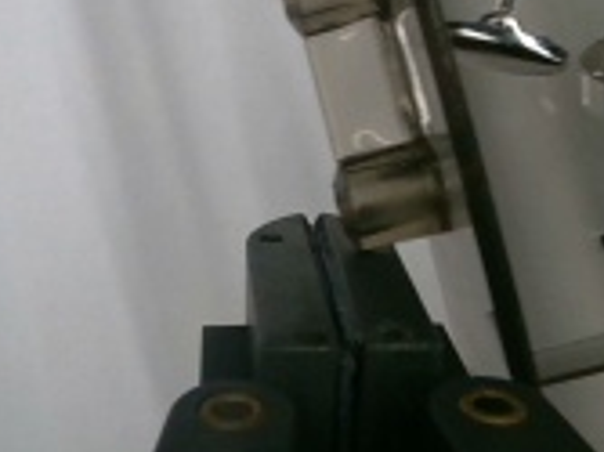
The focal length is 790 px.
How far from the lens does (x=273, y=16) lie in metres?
0.170

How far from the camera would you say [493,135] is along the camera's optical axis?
171mm

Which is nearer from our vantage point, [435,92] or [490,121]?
[435,92]

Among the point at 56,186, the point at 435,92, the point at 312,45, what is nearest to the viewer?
the point at 435,92

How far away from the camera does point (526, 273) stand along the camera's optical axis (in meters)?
0.170

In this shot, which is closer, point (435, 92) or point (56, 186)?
point (435, 92)

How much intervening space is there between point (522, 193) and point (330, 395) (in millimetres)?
106

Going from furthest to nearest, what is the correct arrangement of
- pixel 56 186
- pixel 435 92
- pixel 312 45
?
pixel 56 186
pixel 312 45
pixel 435 92

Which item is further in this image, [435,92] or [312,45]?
[312,45]

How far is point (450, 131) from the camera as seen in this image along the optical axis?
0.209 feet

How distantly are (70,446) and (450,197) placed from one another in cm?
11.6

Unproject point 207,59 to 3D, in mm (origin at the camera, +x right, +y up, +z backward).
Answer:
(-21, 36, -169)

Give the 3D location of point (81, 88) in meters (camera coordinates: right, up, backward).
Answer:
(-0.048, 0.030, -0.167)

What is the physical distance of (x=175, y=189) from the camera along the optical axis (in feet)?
0.548

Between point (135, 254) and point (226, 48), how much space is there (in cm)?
4.8

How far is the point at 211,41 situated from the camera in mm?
169

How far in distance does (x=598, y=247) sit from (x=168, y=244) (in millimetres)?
91

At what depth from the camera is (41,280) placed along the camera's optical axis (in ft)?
0.539

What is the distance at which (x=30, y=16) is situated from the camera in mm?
168

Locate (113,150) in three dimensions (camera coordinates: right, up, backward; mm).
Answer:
(-41, 16, -167)

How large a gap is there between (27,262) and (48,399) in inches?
1.16

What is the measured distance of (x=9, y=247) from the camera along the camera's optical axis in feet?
0.540
